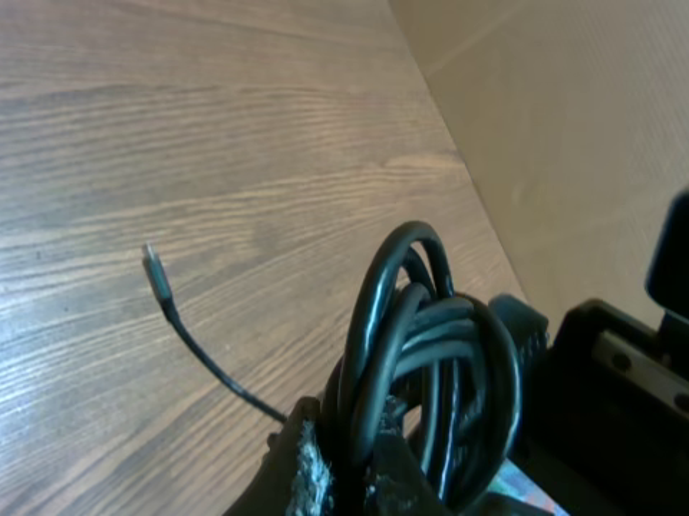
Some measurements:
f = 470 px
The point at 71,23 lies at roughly 16 in from the camera.
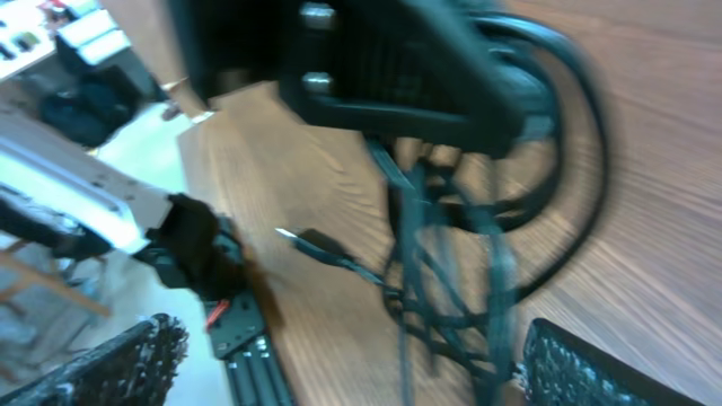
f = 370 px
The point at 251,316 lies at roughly 18 in from the camera.
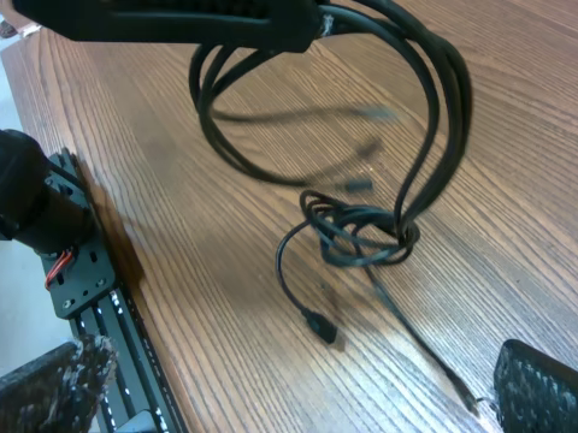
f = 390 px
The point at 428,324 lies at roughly 13 in from the camera.
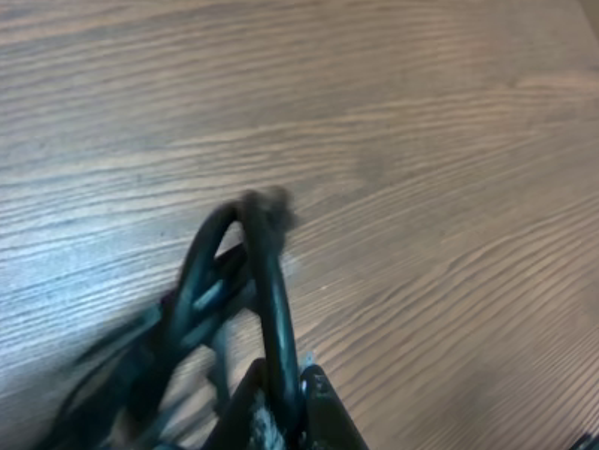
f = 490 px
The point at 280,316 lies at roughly 4 in from the camera.
